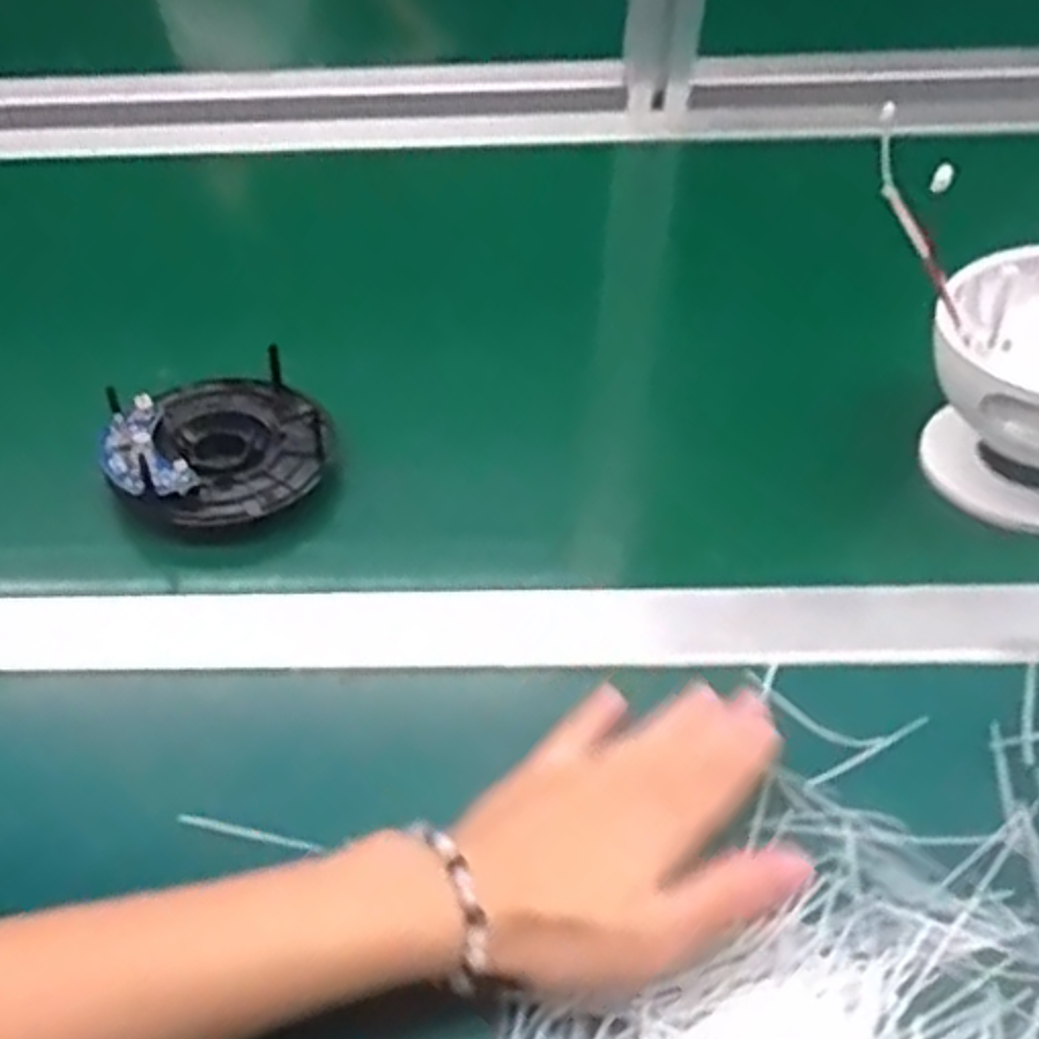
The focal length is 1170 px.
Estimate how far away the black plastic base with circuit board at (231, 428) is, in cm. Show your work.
Edges: (100, 443), (334, 442)
Physical size: about 10.7 cm
Size in pixels = sqrt((334 - 100)^2 + (443 - 442)^2) = 234 px
Distance from the camera = focal length * physical size / size in pixels = 1170 * 10.7 / 234 = 53.5 cm
